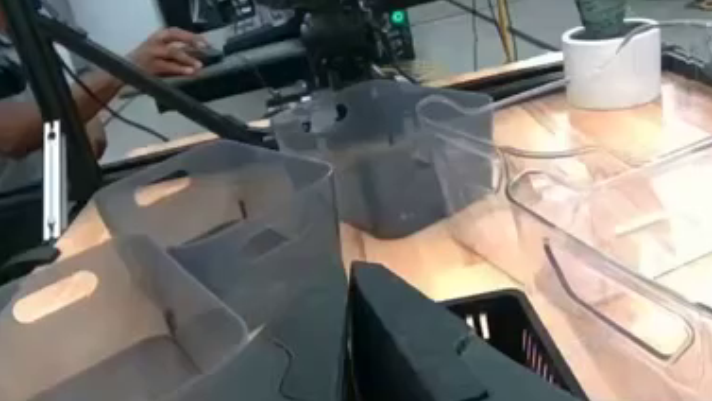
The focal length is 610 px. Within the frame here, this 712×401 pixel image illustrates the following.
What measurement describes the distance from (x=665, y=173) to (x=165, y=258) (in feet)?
1.315

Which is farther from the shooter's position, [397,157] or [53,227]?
[53,227]

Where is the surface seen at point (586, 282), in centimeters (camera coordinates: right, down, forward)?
(14.6, 5.2, 40.8)

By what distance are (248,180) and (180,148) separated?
27.0 centimetres

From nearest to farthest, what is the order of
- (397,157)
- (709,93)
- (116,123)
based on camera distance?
(397,157) < (709,93) < (116,123)

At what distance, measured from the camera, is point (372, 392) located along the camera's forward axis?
8.8cm

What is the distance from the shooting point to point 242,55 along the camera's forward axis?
3.407 ft

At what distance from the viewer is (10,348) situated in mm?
387

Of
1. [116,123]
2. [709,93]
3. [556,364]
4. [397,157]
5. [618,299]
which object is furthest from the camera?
[116,123]

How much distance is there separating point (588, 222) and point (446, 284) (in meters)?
0.125

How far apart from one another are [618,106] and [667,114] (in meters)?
0.051

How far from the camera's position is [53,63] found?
2.267 ft

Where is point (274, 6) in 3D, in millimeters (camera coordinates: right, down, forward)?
(-73, -171, 529)

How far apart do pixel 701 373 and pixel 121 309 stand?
0.355 metres

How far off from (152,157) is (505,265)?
53.0cm

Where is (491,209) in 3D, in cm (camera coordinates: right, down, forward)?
(11.1, 0.6, 52.2)

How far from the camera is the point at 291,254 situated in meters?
0.428

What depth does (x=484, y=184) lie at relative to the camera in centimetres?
53.6

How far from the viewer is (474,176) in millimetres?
528

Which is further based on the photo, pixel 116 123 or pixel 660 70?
pixel 116 123

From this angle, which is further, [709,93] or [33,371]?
[709,93]

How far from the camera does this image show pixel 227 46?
1086 mm

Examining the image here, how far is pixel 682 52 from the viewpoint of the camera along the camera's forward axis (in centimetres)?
69.3
